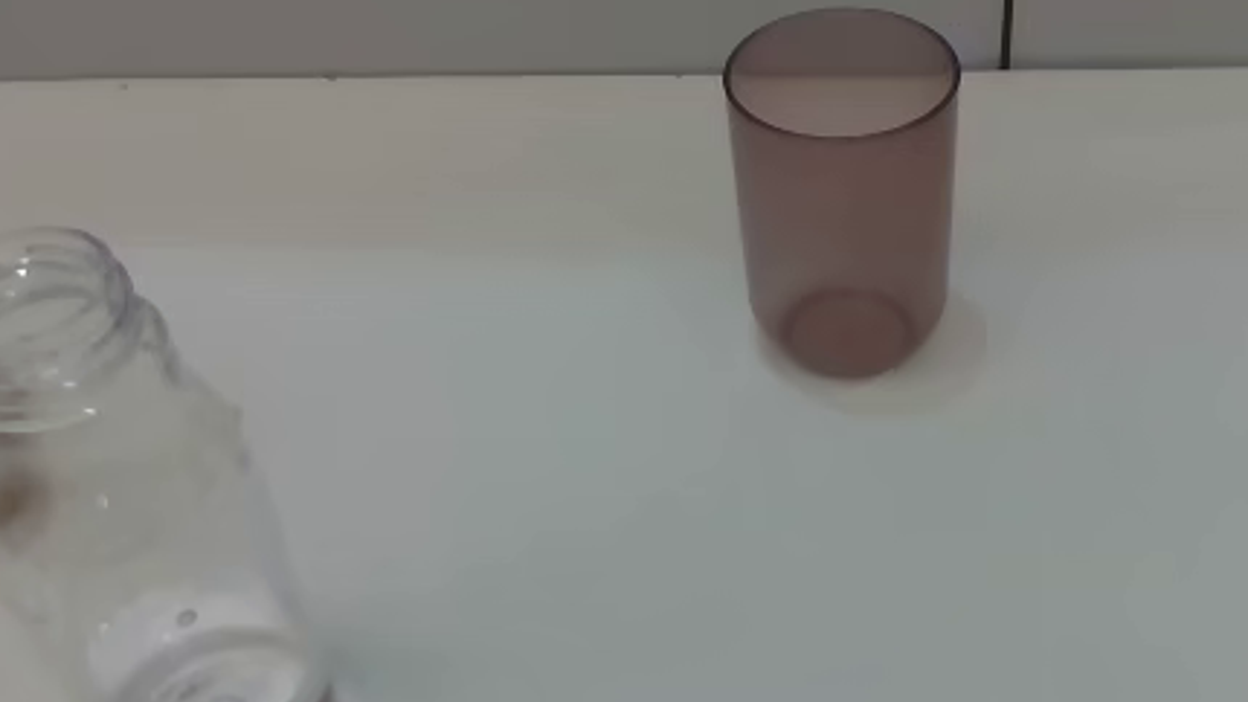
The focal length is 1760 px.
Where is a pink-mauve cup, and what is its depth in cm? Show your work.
Position in the image: (843, 192)
Edge pixels: (843, 10), (843, 378)
Size in the image = 378 - 10 = 368 px
Real size ≈ 11.1 cm
Depth = focal length * real size / size in the image = 1760 * 11.1 / 368 = 53.1 cm
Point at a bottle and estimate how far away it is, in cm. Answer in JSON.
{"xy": [129, 541], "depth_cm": 38.0}
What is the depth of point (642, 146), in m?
0.651
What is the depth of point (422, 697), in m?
0.472
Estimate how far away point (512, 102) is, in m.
0.675
